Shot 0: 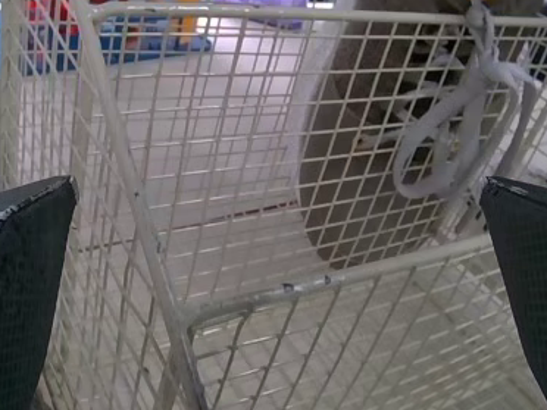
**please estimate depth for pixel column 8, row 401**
71 millimetres.

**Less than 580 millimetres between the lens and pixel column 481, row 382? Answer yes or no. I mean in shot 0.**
Yes.

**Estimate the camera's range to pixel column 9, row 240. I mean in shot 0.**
72 millimetres.

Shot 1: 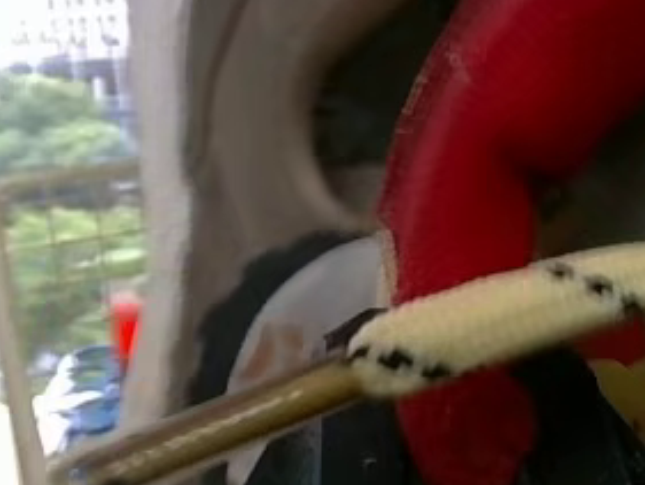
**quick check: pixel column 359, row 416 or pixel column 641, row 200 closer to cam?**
Pixel column 359, row 416.

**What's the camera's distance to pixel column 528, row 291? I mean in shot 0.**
90 millimetres.

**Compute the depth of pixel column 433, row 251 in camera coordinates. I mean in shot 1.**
65 millimetres.

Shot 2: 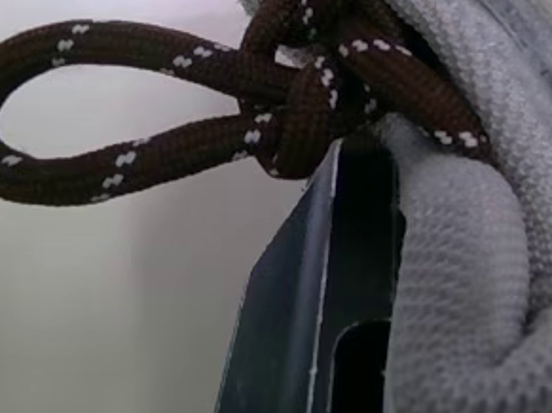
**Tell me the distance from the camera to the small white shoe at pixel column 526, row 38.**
65 millimetres.

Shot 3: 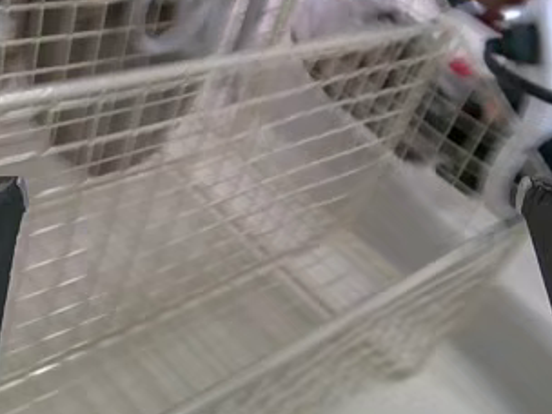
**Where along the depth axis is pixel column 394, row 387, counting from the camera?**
308 millimetres.

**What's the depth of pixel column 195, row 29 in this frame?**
239 millimetres.

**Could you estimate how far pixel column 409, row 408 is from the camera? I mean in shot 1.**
66 millimetres.

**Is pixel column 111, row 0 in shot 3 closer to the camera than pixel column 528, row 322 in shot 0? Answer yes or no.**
No.

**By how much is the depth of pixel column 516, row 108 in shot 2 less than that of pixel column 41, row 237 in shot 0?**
21 millimetres.

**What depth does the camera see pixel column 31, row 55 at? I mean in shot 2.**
77 millimetres.

